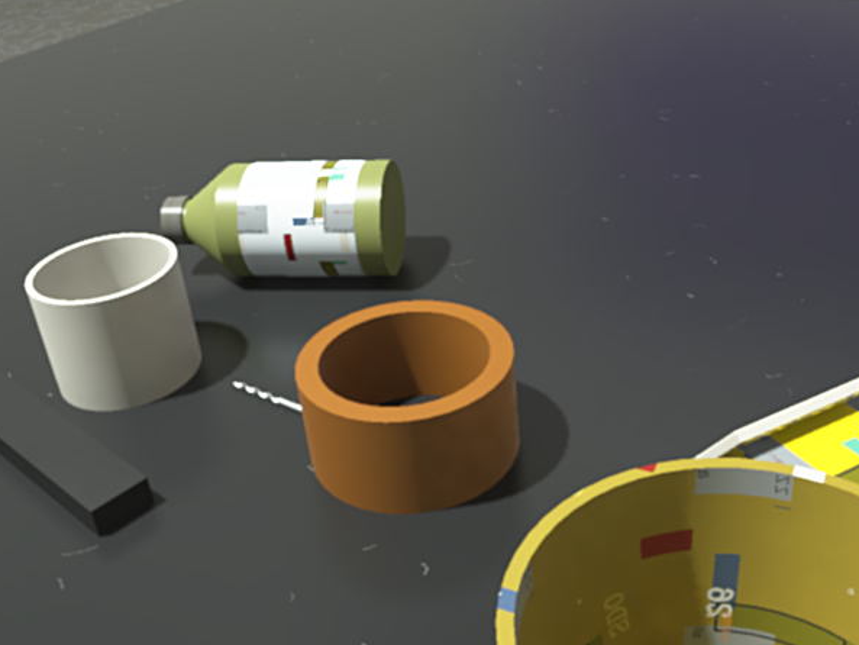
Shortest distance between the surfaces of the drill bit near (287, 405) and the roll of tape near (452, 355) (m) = 0.006
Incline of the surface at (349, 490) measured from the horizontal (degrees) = 90
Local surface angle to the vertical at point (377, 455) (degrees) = 0
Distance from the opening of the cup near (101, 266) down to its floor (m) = 0.059
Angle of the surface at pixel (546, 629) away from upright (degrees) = 6
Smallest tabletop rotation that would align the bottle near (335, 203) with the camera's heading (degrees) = 77
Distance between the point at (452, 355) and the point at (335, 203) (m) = 0.138
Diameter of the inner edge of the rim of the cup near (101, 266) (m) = 0.070
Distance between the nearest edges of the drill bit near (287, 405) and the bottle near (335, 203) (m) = 0.096
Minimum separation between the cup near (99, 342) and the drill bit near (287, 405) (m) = 0.029
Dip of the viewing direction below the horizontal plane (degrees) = 31
